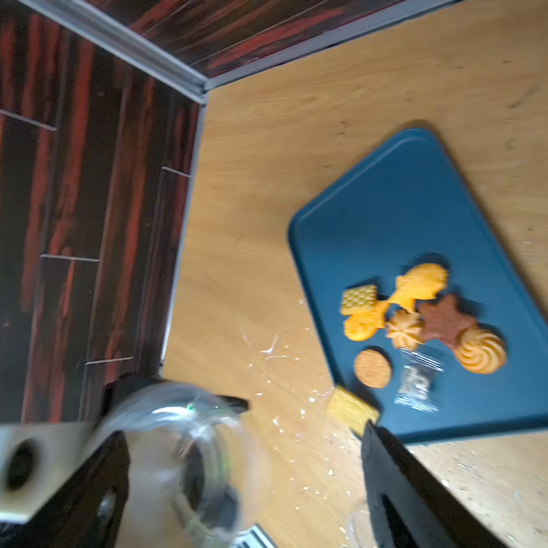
Is the cookies still farther away than 10 inches along the line the tool tip is pointing? (yes/no) No.
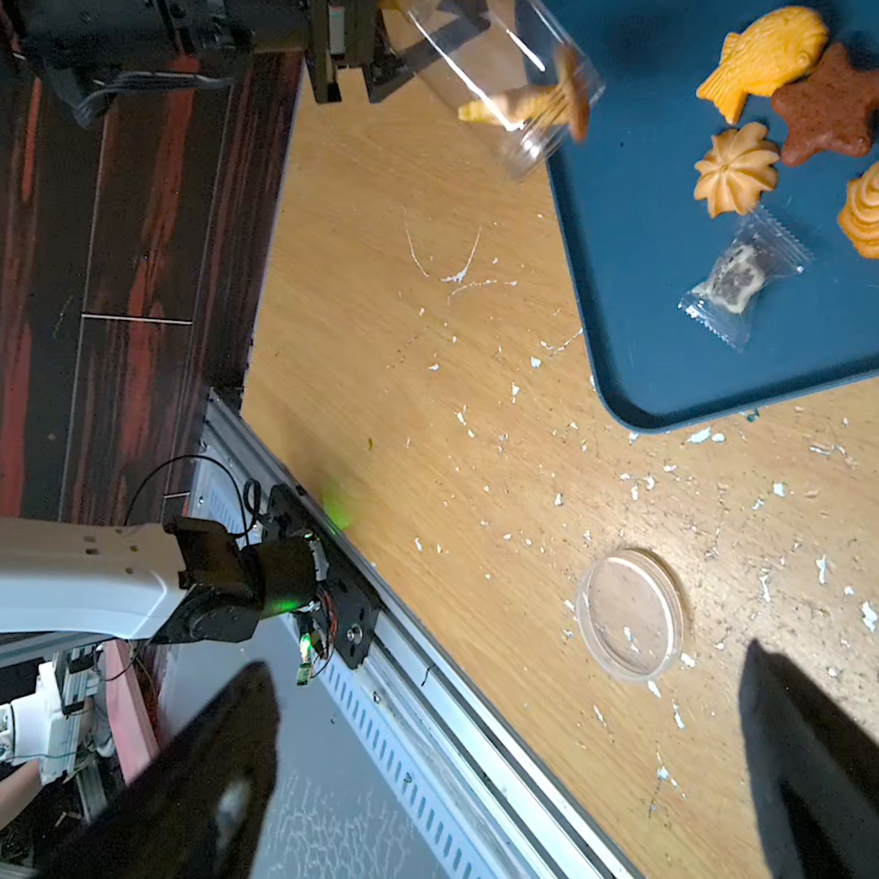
Is the jar still farther away than 5 inches along the line the tool tip is pointing? (yes/no) Yes.
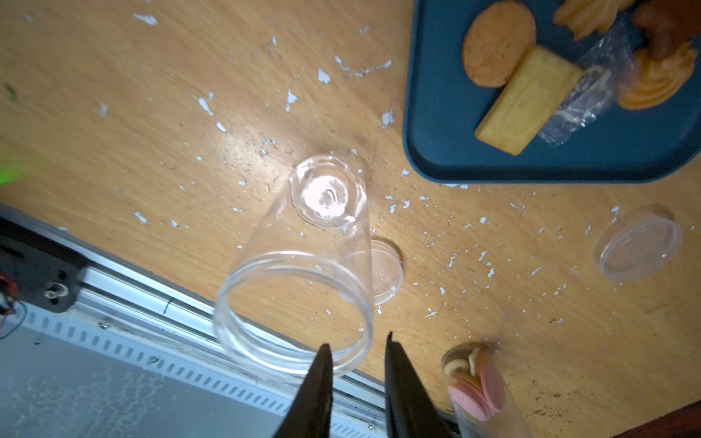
Is the blue tray at (435, 113) still farther away than 3 inches along the line the tool tip is pointing? (yes/no) Yes.
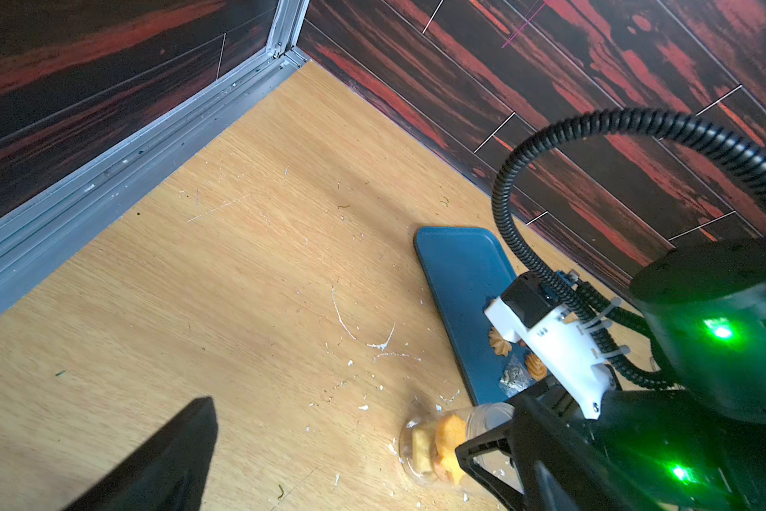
Is the jar at (436, 440) still farther away than 10 inches along the line the tool tip is pointing? (yes/no) No.
